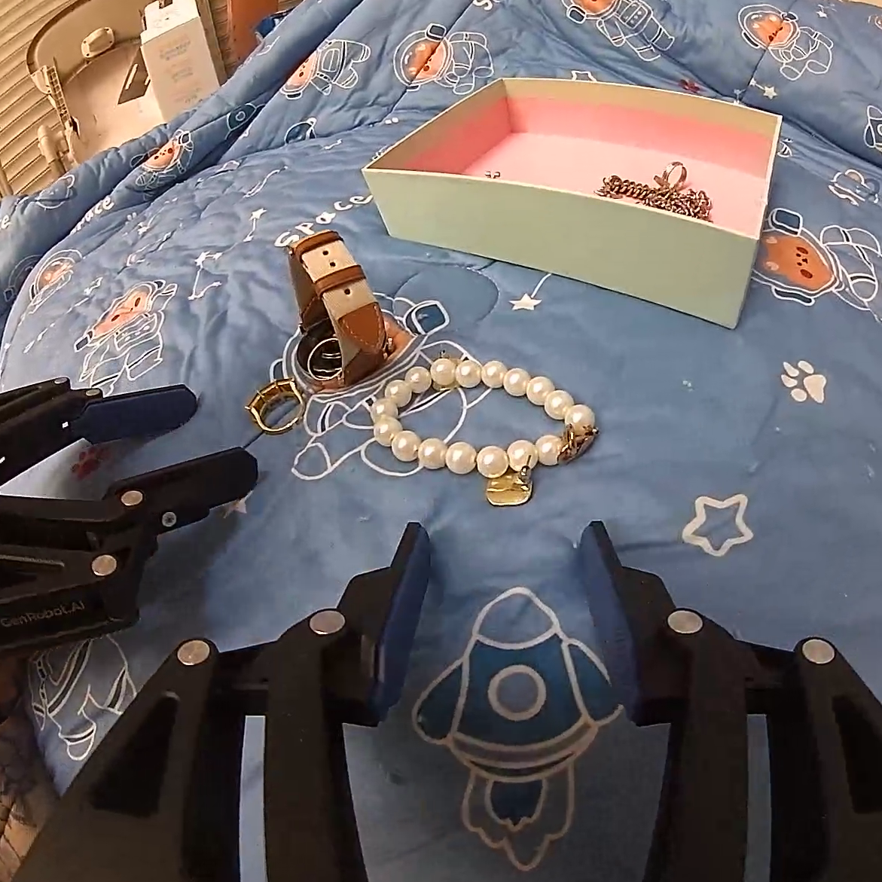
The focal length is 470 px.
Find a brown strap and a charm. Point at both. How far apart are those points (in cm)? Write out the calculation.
Brown strap: pixel (346, 276), depth ≈ 14.7 cm
Charm: pixel (514, 486), depth ≈ 13.8 cm
Offset in the image plane ≈ 8.9 cm
Depth offset = 14.7 - 13.8 = 0.9 cm
Total distance = √(offset in the image plane² + depth offset²) = √(8.9² + 0.9²) = 8.9 cm
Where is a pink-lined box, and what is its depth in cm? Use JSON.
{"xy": [581, 129], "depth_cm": 28.3}
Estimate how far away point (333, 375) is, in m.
0.17
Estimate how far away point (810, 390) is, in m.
0.15
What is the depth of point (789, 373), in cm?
15.5
